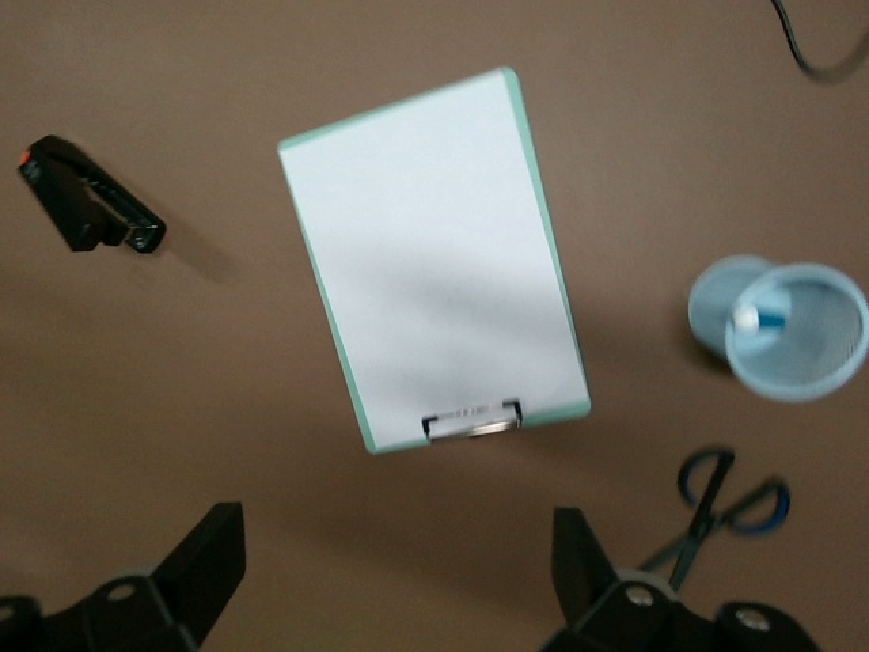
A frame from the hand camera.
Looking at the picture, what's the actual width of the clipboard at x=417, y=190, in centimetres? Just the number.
22.3
